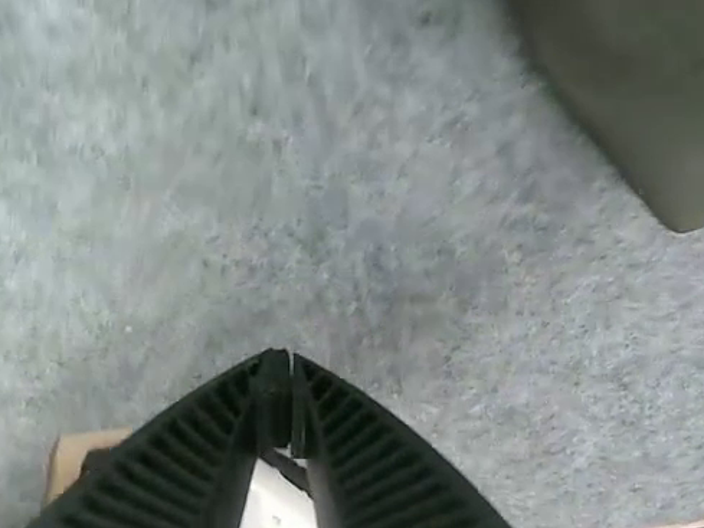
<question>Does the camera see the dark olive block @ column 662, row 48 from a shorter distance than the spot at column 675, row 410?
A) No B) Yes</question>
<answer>B</answer>
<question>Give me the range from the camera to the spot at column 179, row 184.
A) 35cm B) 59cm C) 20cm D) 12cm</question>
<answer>C</answer>
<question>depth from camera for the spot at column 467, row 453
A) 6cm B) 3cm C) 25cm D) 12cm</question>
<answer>C</answer>
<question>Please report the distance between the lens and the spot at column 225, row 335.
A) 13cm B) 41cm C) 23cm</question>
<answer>C</answer>
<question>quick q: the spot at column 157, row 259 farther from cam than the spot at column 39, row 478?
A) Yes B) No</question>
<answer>B</answer>
